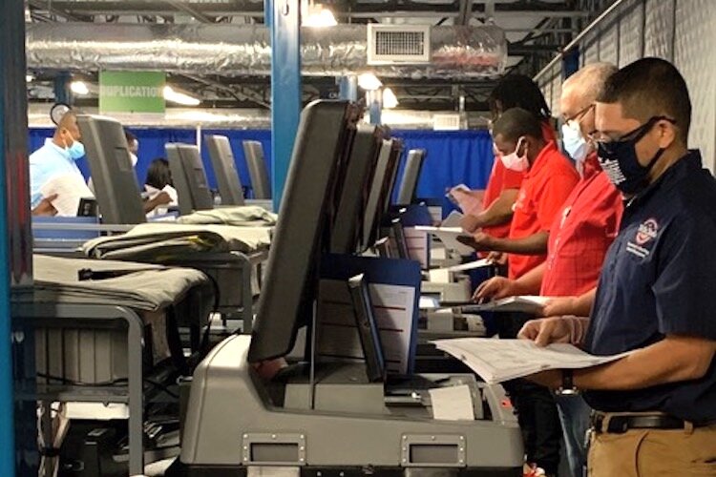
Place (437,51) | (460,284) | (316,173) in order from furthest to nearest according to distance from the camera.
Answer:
(437,51), (460,284), (316,173)

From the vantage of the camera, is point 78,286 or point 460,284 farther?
point 460,284

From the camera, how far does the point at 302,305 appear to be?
4.95 ft

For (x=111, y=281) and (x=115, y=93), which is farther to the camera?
(x=115, y=93)

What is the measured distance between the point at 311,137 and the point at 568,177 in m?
2.34

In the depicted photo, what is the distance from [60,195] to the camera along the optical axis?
222 inches

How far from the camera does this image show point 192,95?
17453 mm

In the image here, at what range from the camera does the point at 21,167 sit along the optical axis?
5.77ft

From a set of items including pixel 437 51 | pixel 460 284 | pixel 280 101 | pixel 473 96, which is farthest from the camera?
pixel 473 96

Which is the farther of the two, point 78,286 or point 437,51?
point 437,51

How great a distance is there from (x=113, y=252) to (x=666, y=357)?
1.37 meters

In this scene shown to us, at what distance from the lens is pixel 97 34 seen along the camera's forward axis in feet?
29.6

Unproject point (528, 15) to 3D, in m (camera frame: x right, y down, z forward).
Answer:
(1.91, -2.51, 10.58)

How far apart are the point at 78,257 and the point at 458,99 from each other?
50.6 feet

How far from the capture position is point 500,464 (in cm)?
147

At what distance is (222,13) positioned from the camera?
10.2m

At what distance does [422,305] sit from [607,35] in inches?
211

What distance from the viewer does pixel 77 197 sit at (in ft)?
18.4

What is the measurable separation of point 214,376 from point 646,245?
0.93 m

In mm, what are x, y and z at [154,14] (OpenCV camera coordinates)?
(-2304, -2531, 10641)

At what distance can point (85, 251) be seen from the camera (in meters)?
2.46

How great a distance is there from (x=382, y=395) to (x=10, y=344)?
672 mm

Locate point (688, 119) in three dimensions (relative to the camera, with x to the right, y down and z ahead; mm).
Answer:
(698, -251, 1987)
